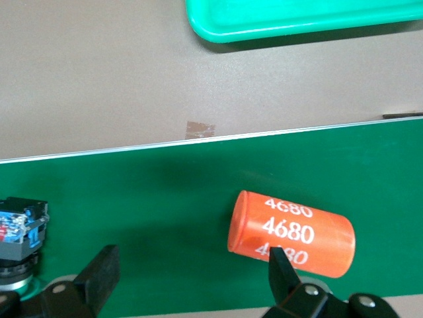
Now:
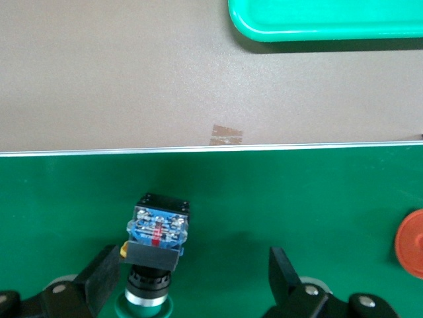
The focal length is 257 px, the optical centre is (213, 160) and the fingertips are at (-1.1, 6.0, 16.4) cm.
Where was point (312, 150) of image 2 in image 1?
[271, 136]
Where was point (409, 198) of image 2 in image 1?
[364, 176]
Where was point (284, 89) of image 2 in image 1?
[249, 84]
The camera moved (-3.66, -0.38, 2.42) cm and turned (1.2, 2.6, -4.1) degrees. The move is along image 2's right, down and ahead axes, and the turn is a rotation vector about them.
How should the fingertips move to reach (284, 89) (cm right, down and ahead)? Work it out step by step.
Match in image 1: (249, 84)
Lens distortion: small
Corrected for the turn = (249, 84) rotated by (-1.2, -2.6, 4.1) degrees = (242, 93)
Parallax in x = 242 − 284 = -42 px
Pixels from centre = 242 − 213 = 29 px
Depth = (focal length × move right − pixels from centre × move ahead) / parallax = (257 × (-3.66) − 29 × 2.42) / (-42) = (-940.62 − 70.18) / (-42) = -1010.8 / (-42) = 24.1 cm
Right of the camera = (x − centre x) × depth / focal length = (284 − 213) × 24.1 / 257 = 6.7 cm
Down from the camera = (y − centre y) × depth / focal length = (89 − 160) × 24.1 / 257 = -6.7 cm
Offset = (right, down, depth) − fingertips = (6.7, -6.7, 24.1) − (-1.1, 6.0, 16.4) = (7.8, -12.7, 7.7) cm
If I closed now, would that point be between the fingertips? no
